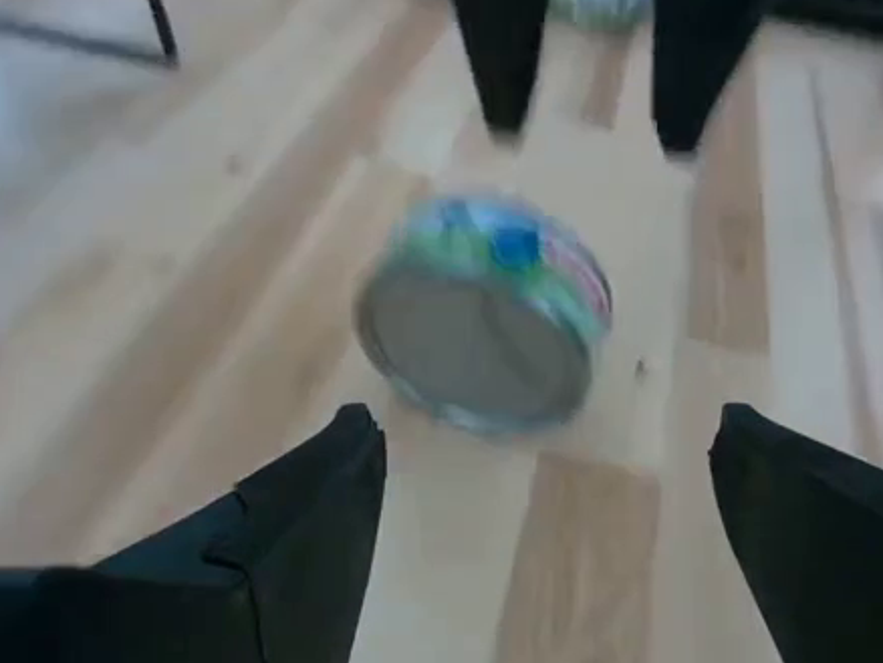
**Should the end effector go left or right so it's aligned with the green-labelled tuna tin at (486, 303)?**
Left

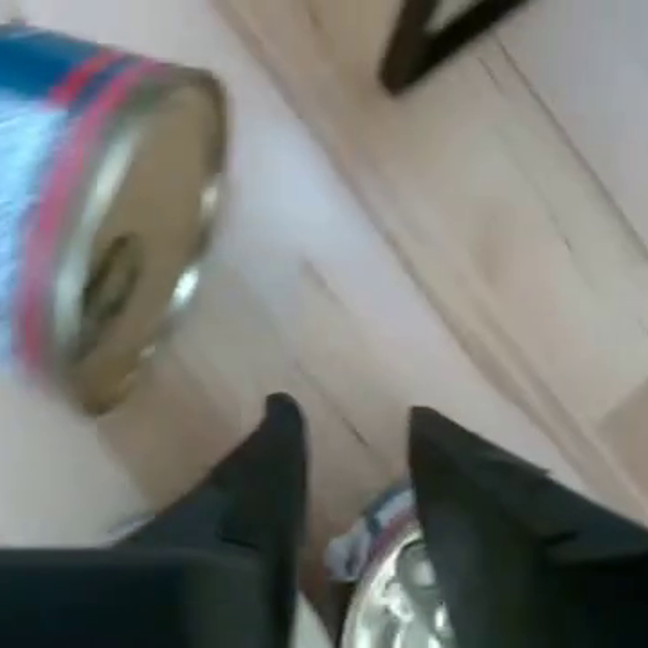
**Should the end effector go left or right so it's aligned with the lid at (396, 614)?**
Right

